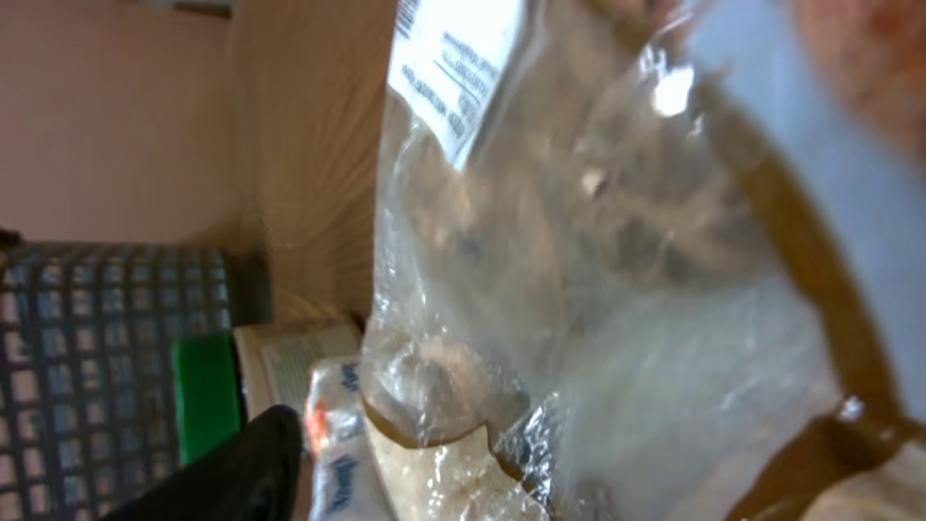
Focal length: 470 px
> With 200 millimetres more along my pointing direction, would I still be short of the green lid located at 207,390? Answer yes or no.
No.
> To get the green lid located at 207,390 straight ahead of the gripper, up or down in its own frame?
Down.
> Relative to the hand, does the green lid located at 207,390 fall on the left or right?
Left.
